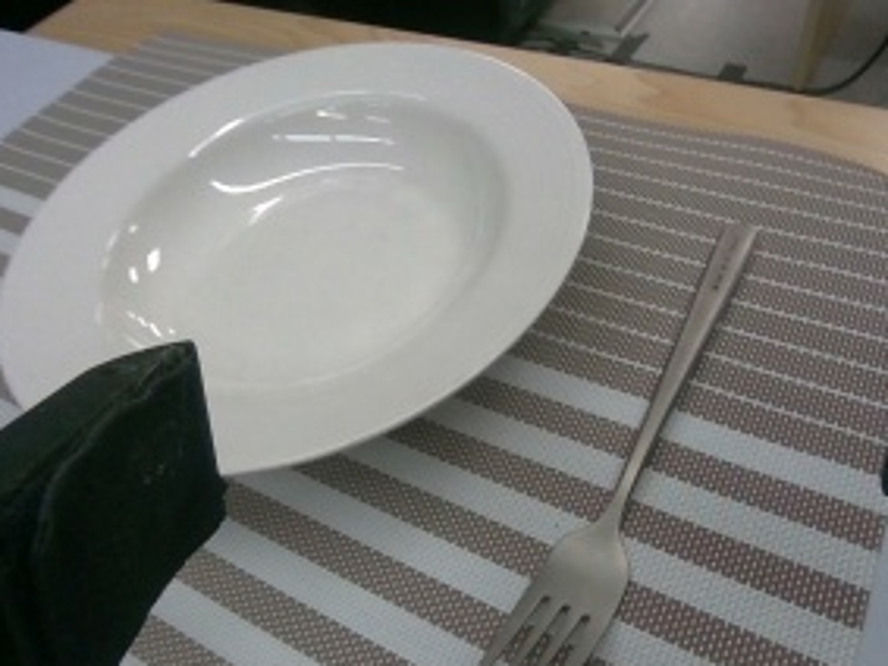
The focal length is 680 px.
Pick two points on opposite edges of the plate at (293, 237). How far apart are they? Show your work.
Real span ≈ 20.5 cm
Opposite edges: (2, 367), (584, 148)
Span in the image = √((584 - 2)² + (367 - 148)²) = 622 px
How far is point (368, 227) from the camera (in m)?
0.274
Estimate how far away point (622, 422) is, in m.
0.217
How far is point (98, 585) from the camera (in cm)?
6.6
